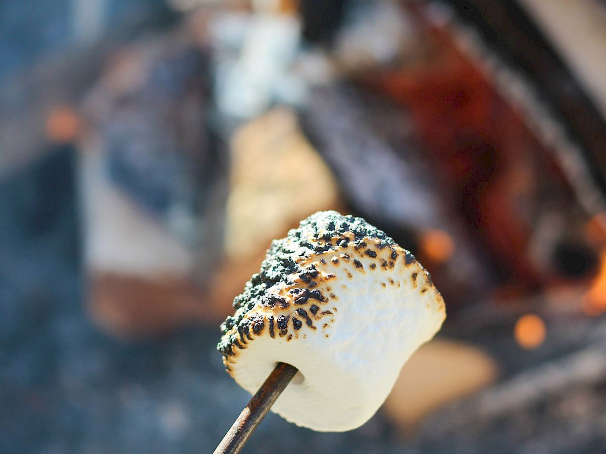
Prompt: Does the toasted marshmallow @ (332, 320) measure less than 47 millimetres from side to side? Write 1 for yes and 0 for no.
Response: 1

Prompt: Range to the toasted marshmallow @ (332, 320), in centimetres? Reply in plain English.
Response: The estimated depth of the toasted marshmallow @ (332, 320) from the camera is 13.4 centimetres.

